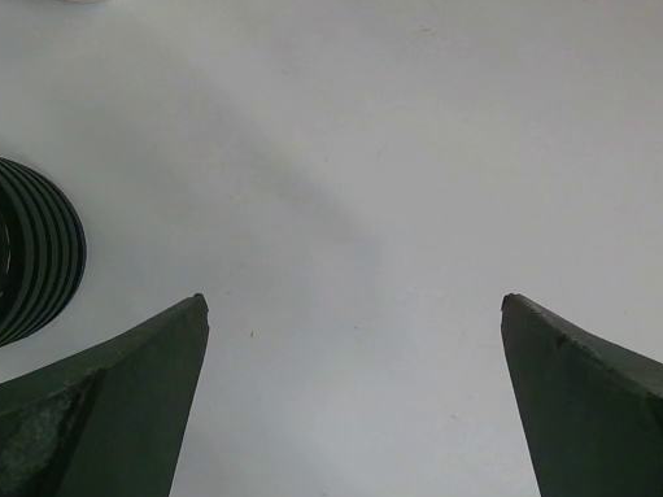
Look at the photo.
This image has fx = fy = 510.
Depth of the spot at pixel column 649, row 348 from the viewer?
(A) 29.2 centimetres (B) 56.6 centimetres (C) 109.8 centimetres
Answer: (A) 29.2 centimetres
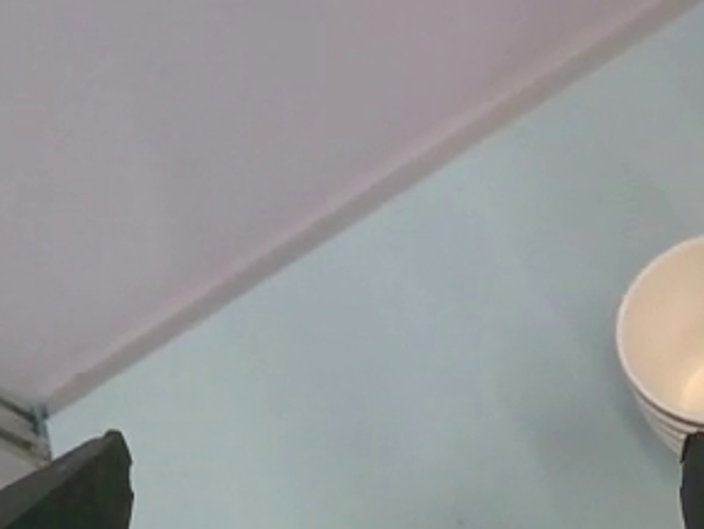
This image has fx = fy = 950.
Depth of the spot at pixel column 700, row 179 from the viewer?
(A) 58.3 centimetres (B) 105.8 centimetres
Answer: (A) 58.3 centimetres
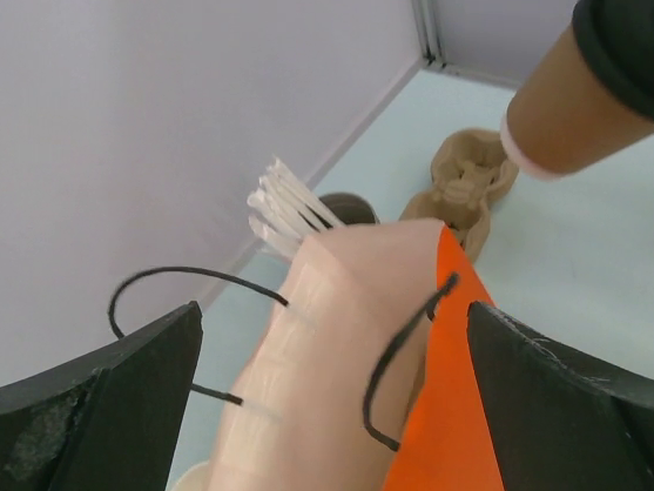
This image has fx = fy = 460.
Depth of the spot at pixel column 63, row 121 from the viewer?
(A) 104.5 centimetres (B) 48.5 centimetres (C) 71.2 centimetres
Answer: (B) 48.5 centimetres
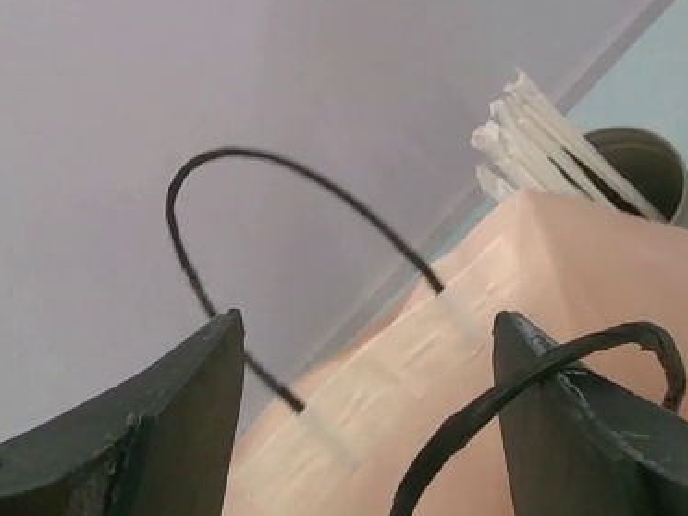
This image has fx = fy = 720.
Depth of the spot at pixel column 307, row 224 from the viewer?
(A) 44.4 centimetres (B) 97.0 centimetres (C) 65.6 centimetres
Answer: (C) 65.6 centimetres
